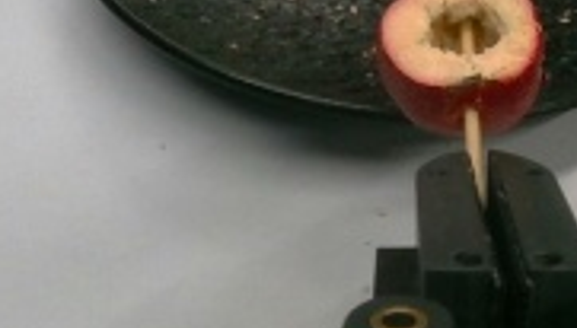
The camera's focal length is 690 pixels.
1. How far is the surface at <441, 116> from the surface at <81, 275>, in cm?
10.1 centimeters
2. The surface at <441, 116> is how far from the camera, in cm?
10.0 centimeters
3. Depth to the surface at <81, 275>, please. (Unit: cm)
16.6 centimeters
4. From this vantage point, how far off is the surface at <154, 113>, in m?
0.202 meters
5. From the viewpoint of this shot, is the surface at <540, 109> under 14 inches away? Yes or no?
yes
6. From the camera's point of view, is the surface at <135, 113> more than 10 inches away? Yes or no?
no
